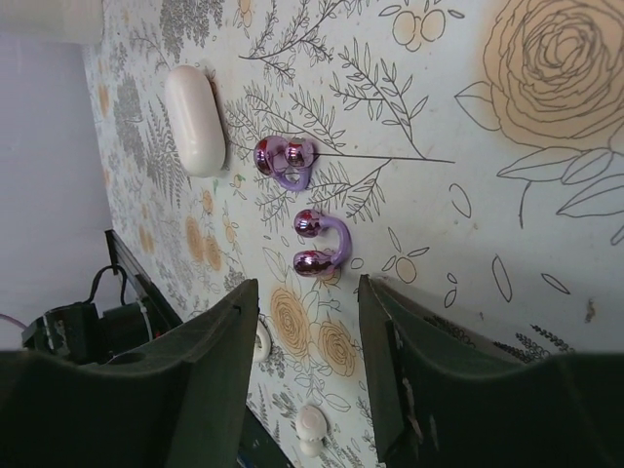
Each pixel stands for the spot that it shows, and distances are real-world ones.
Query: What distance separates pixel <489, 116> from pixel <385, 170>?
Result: 4.0 centimeters
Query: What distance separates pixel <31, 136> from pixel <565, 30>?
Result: 78.2 centimeters
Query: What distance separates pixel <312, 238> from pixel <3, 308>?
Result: 77.1 centimeters
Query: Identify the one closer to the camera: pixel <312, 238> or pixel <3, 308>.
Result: pixel <312, 238>
